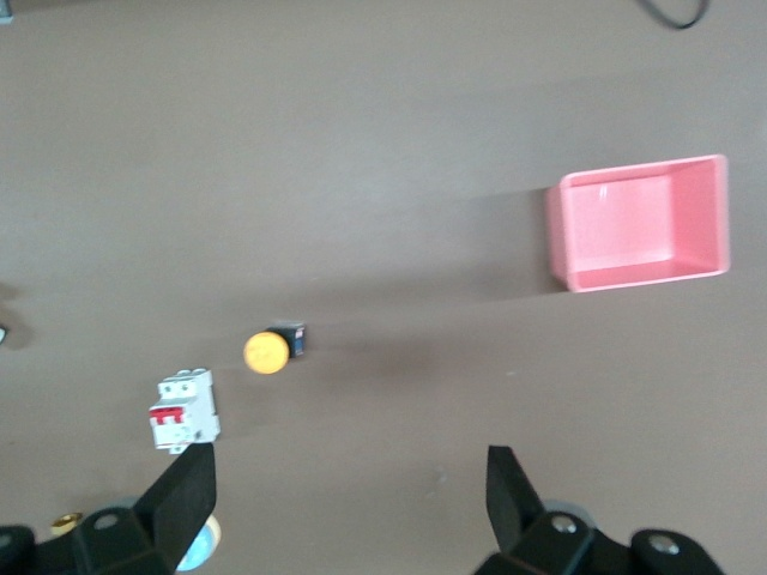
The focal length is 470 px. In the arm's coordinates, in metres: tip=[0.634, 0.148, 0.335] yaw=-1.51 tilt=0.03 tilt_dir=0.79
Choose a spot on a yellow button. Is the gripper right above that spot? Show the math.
Yellow button: pixel (267, 352)
Going straight down, the gripper lands at: (379, 315)
Offset right in the picture ~ -0.102 m
Offset up in the picture ~ -0.023 m
Picture right, in the arm's axes = (cos(yaw), sin(yaw)) = (cos(-1.51), sin(-1.51)) = (0.061, -0.998)
Picture up, in the arm's axes = (-sin(yaw), cos(yaw)) = (0.998, 0.061)
Move = offset right * picture right + offset up * picture up = -0.102 * (0.061, -0.998) + (-0.023) * (0.998, 0.061) = (-0.029, 0.100) m
Goal = tip + move = (0.634, 0.148) + (-0.029, 0.100) = (0.605, 0.248) m
Distance to move = sqrt((-0.029)**2 + 0.100**2) = 0.104 m
Lined up (within 0.02 m)? 0.104 >= 0.02, so no
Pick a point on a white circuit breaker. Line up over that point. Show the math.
White circuit breaker: pixel (185, 419)
Going straight down, the gripper lands at: (379, 315)
Offset right in the picture ~ -0.188 m
Offset up in the picture ~ -0.092 m
Picture right, in the arm's axes = (cos(yaw), sin(yaw)) = (cos(-1.51), sin(-1.51)) = (0.061, -0.998)
Picture up, in the arm's axes = (-sin(yaw), cos(yaw)) = (0.998, 0.061)
Move = offset right * picture right + offset up * picture up = -0.188 * (0.061, -0.998) + (-0.092) * (0.998, 0.061) = (-0.103, 0.182) m
Goal = tip + move = (0.634, 0.148) + (-0.103, 0.182) = (0.531, 0.330) m
Distance to move = sqrt((-0.103)**2 + 0.182**2) = 0.209 m
Lined up to begin with (within 0.02 m)? 0.209 >= 0.02, so no
